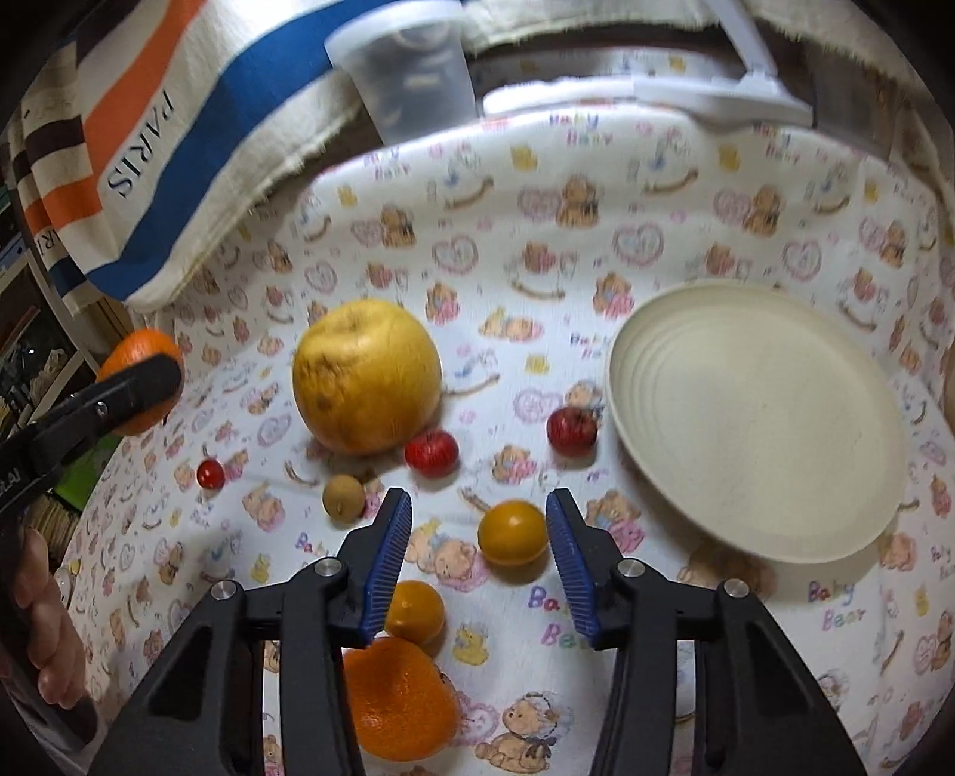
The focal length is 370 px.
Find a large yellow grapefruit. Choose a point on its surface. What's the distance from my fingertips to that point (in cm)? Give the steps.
Where the fingertips would meet: at (480, 503), depth ≈ 12.9 cm
Large yellow grapefruit: at (366, 368), depth ≈ 16.9 cm
Forward = object depth − fingertip depth = 16.9 − 12.9 = 4.0 cm
Right of the fingertips ≈ -5.4 cm
Down from the fingertips ≈ -5.3 cm
Total distance = √(forward² + right² + down²) = √(4.0² + (-5.4)² + (-5.3)²) = 8.6 cm
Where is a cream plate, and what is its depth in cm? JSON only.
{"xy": [747, 407], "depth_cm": 16.2}
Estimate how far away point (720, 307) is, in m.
0.21
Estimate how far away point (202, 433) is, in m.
0.28
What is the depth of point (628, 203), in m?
0.19
